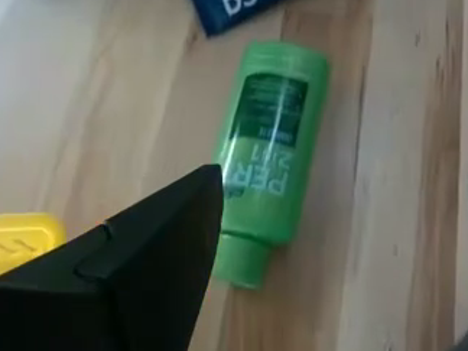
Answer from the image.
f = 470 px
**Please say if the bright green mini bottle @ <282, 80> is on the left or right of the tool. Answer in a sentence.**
From the hand's current position, the bright green mini bottle @ <282, 80> is to the left.

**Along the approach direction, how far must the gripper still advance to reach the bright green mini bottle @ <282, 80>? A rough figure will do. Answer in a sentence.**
Ignoring sideways offset, the bright green mini bottle @ <282, 80> is ahead of the fingertips along the tool axis by 0.09 metres.

